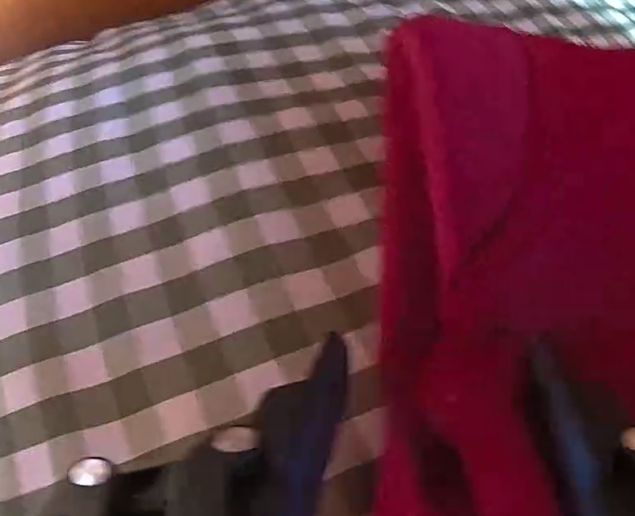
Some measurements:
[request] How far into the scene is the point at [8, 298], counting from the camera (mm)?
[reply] 175
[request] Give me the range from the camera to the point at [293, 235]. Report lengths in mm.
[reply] 195
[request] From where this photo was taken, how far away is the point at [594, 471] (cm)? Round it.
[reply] 6
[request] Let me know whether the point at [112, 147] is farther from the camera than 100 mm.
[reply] yes
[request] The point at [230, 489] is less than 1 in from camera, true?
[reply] no
